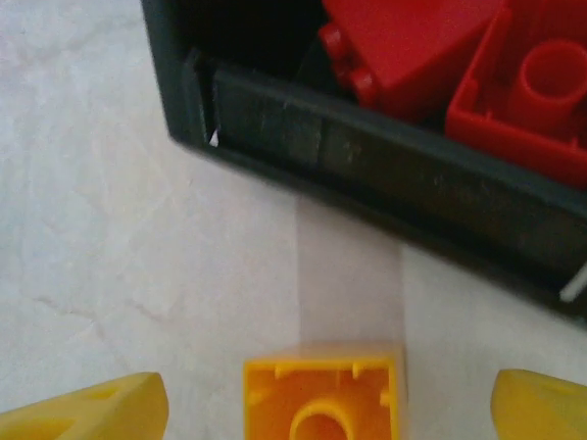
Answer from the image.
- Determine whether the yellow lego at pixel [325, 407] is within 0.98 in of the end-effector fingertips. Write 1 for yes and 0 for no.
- 1
